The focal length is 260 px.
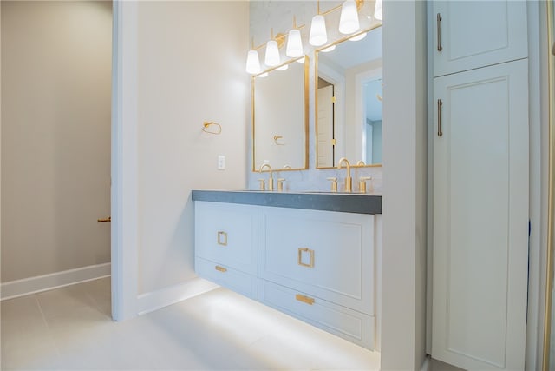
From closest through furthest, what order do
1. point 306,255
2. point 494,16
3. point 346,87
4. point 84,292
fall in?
point 494,16
point 306,255
point 346,87
point 84,292

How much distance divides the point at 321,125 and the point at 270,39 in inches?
38.0

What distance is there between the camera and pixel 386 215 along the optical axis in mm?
989

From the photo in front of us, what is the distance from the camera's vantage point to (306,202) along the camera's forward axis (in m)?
1.28

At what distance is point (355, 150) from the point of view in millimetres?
1752

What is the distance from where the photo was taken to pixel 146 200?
176 cm

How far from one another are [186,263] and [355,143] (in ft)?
4.95

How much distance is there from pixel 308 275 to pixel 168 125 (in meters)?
1.40

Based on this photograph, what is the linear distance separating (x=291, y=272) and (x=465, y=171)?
883 millimetres

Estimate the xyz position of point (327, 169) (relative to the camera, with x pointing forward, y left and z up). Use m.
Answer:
(1.92, -0.37, 0.11)

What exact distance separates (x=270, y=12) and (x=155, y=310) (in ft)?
8.27

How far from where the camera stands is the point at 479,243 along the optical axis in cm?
95

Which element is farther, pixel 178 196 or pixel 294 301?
pixel 178 196

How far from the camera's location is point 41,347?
1.36 m

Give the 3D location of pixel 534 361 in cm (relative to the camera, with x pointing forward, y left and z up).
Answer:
(86, -85, -58)

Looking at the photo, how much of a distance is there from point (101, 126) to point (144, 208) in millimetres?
1271

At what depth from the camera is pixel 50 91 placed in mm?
2188

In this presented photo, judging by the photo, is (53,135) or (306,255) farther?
(53,135)

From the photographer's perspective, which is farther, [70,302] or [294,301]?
[70,302]

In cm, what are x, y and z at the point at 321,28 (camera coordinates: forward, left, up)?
(184, -31, 110)

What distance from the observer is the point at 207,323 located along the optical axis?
1.63 metres

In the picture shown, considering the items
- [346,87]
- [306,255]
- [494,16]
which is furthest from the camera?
[346,87]

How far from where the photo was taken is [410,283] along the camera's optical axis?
3.06ft
